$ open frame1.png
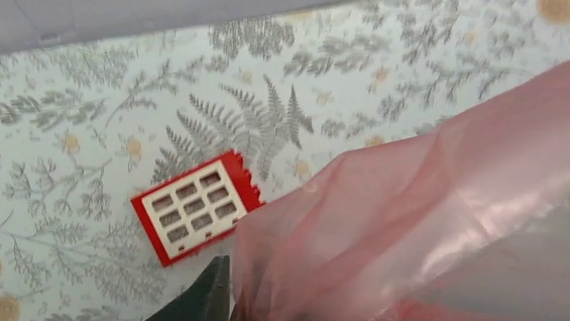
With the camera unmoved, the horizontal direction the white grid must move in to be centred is right.
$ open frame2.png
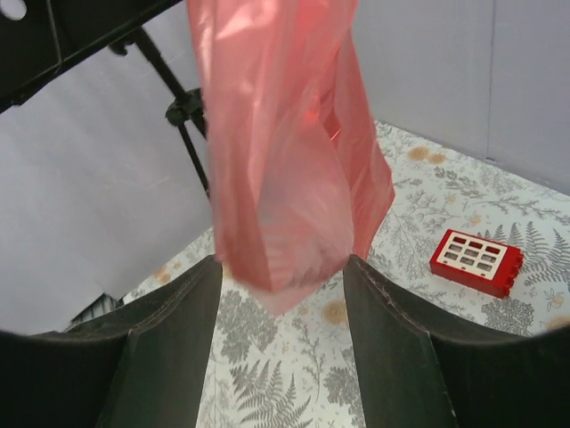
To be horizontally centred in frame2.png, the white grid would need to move left.
